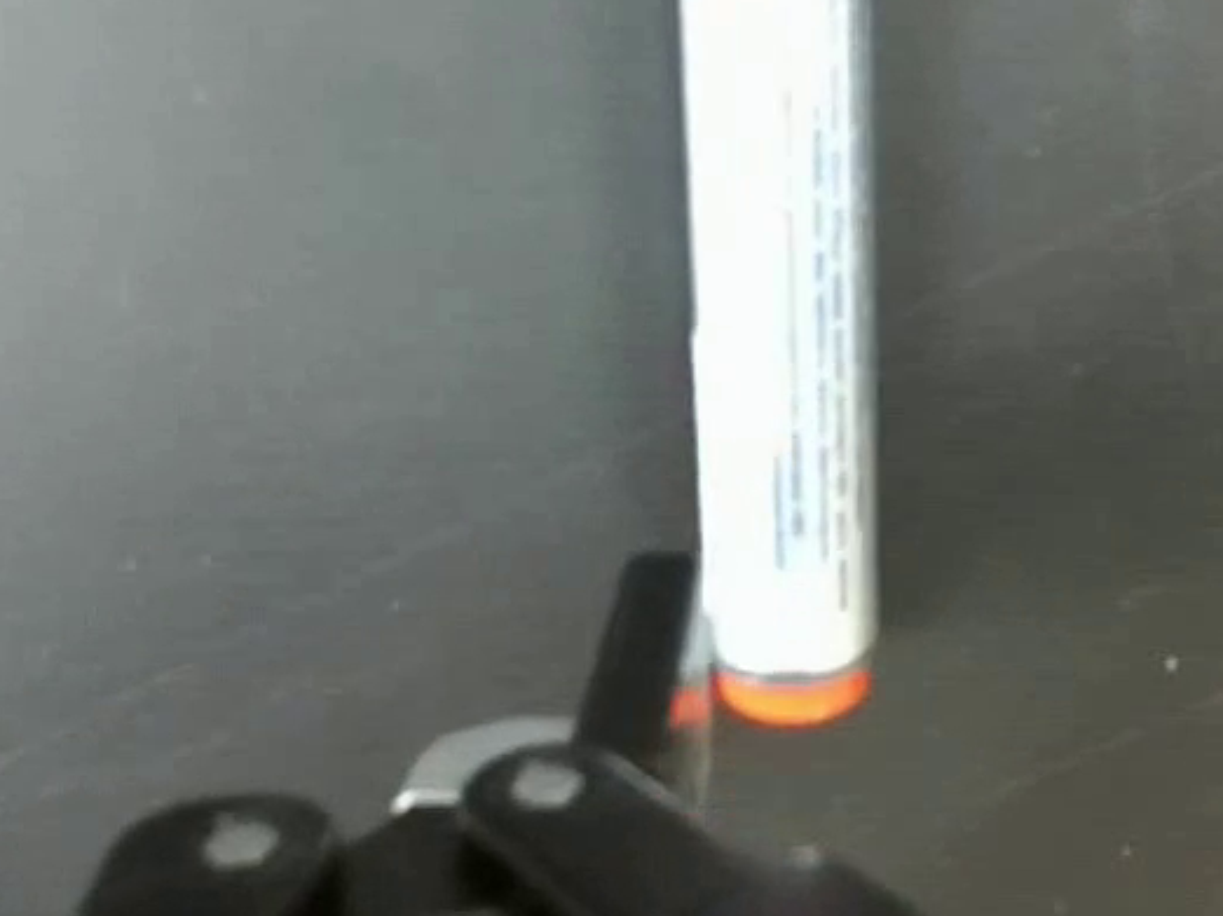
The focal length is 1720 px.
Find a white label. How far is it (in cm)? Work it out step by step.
Location: (753, 282)
Endpoints: (692, 264), (868, 258)
Size in the image = √((868 - 692)² + (264 - 258)²) = 176 px
Actual size ≈ 1.7 cm
Distance from the camera = focal length · actual size / size in the image = 1720 · 1.7 / 176 = 16.6 cm
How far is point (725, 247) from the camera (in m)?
0.168
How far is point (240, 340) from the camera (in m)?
0.177
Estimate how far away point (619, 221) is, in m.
0.180
